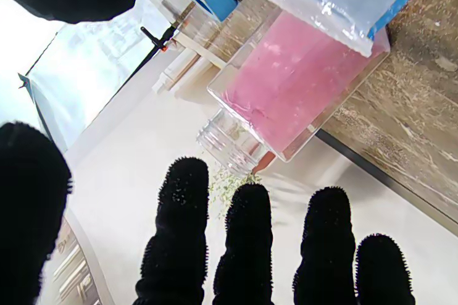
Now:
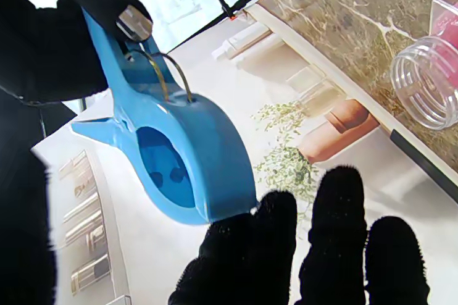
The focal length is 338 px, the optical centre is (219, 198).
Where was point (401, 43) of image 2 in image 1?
hidden
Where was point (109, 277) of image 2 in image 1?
out of view
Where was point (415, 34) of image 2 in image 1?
hidden
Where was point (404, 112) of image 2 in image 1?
hidden
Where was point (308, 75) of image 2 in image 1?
hidden
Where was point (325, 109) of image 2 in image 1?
hidden
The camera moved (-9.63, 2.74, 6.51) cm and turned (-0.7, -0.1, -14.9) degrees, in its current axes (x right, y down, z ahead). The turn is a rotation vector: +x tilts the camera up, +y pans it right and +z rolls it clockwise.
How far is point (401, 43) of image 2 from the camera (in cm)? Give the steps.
In image 1: hidden, so can't triangulate
Depth by eye ≈ 40.4 cm
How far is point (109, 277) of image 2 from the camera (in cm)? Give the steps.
In image 1: out of view, so can't triangulate
Depth by eye ≈ 74.2 cm
